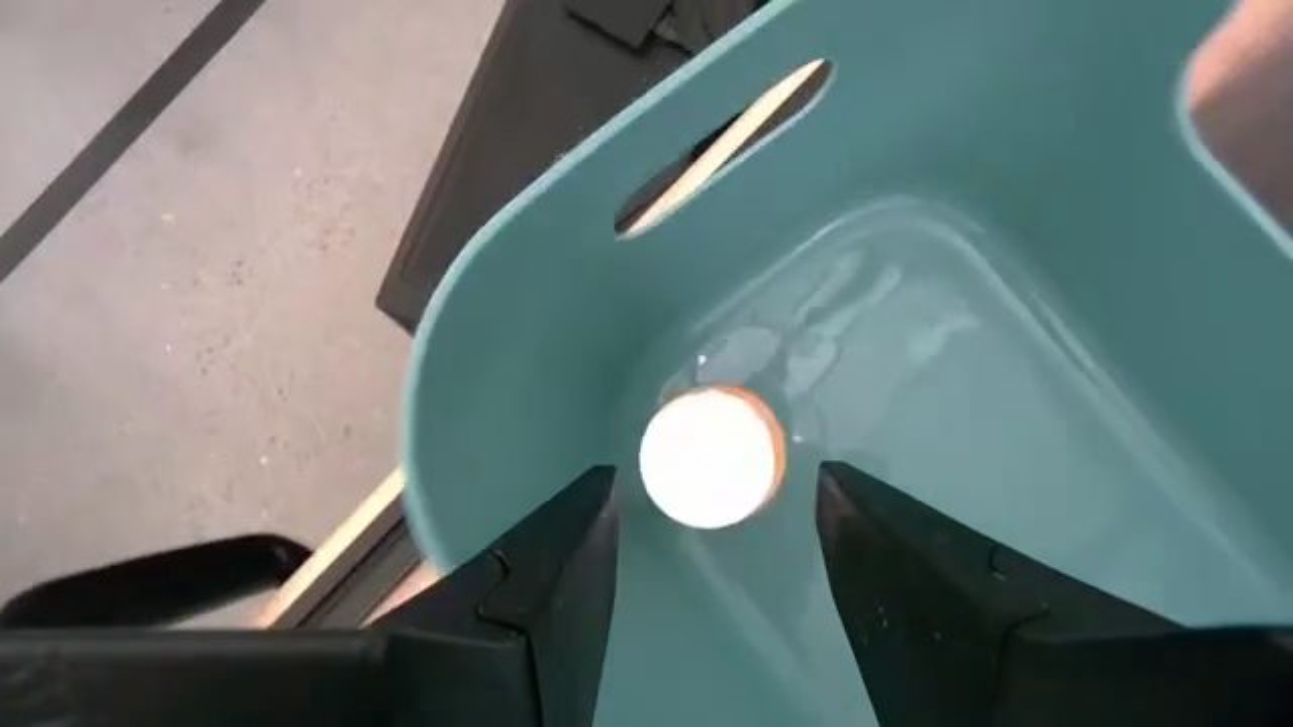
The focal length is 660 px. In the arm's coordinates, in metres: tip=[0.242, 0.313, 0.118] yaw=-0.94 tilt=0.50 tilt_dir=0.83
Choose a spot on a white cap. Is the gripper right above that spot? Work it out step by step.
White cap: at (708, 459)
Spot straight below the gripper: (714, 479)
Gap right in the picture ≈ -0.001 m
Gap up in the picture ≈ 0.004 m
Picture right, in the arm's axes = (cos(yaw), sin(yaw)) = (cos(-0.94), sin(-0.94)) = (0.590, -0.808)
Picture up, in the arm's axes = (-sin(yaw), cos(yaw)) = (0.808, 0.590)
Move = gap right × picture right + gap up × picture up = -0.001 × (0.590, -0.808) + 0.004 × (0.808, 0.590) = (0.003, 0.003) m
Target = tip + move = (0.242, 0.313) + (0.003, 0.003) = (0.245, 0.316) m
Length of the move = √(0.003² + 0.003²) = 0.004 m
Lined up (within 0.02 m)? 0.004 < 0.02, so yes
